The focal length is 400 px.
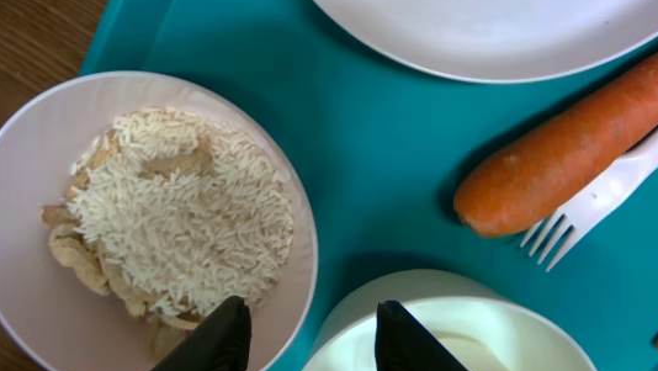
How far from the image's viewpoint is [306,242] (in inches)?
5.53

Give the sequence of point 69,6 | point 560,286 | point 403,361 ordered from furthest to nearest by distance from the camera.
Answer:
point 560,286 → point 69,6 → point 403,361

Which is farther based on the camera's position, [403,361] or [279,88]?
[279,88]

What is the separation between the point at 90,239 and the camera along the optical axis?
158mm

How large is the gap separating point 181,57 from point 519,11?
0.449 feet

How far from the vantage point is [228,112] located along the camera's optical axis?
14.1 cm

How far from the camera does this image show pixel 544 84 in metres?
0.166

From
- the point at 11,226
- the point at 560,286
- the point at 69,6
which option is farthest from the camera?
the point at 560,286

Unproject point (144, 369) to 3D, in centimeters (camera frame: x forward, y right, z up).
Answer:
(15.5, -7.2, -7.2)

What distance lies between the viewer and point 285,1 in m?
0.159

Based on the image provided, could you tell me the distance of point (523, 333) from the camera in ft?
0.540

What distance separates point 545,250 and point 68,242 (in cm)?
19.4

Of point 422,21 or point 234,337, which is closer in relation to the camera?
point 234,337

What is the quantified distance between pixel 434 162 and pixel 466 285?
0.053 meters

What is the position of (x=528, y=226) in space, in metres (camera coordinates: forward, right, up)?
(0.154, 0.075, -0.015)

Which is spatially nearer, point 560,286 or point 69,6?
point 69,6

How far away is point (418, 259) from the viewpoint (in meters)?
0.184

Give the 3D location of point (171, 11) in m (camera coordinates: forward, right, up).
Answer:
(0.160, -0.065, 0.072)

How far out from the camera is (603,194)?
0.546 ft

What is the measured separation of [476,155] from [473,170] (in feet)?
0.039

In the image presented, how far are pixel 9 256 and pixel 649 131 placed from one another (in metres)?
0.250

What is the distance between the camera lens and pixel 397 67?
165mm
